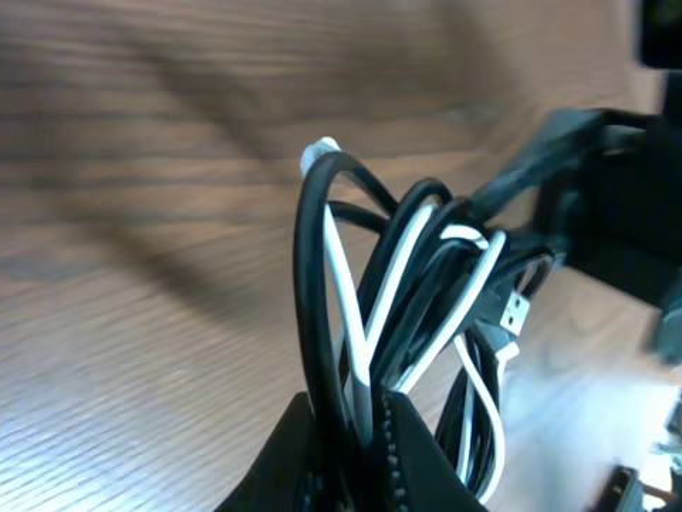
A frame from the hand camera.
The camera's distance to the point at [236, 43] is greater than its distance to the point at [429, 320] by 0.11 m.
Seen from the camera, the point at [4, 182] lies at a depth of 0.17 m.
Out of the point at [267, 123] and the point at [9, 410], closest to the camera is the point at [9, 410].
